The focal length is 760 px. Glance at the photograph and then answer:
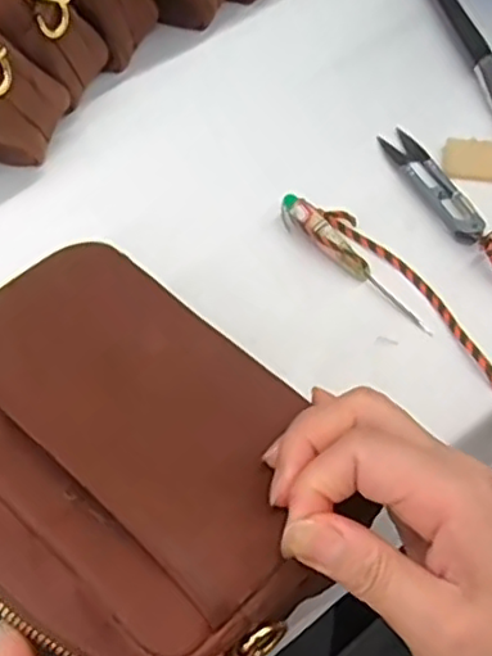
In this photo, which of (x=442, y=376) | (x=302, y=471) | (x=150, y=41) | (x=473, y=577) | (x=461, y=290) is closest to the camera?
(x=473, y=577)

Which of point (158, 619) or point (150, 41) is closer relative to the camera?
point (158, 619)

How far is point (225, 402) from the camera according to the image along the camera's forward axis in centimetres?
29.5

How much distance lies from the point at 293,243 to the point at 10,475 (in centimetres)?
22.7

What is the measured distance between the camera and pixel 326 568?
24.5 cm

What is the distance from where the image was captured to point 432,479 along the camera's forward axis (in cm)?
23.9

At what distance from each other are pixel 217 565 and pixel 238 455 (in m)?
0.04

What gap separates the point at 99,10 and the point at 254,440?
0.34m

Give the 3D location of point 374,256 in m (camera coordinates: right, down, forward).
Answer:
(0.072, -0.039, 0.425)

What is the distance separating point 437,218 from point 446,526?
242mm

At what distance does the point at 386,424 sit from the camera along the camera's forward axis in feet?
0.85

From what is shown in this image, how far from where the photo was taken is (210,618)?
239mm

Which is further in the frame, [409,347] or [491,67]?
[491,67]

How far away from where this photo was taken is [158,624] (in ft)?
0.77

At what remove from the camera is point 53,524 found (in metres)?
0.26

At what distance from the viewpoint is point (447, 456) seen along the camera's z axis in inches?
9.85

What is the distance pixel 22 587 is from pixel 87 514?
1.21 inches

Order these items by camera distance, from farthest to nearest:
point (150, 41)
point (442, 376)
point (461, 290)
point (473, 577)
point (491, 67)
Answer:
point (150, 41), point (491, 67), point (461, 290), point (442, 376), point (473, 577)

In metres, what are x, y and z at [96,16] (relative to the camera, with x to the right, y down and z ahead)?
(-0.093, -0.195, 0.502)

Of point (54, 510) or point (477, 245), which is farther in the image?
point (477, 245)

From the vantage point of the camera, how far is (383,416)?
26.0 centimetres

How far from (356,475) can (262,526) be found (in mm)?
38

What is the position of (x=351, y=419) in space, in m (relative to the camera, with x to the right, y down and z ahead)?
(0.037, 0.032, 0.261)
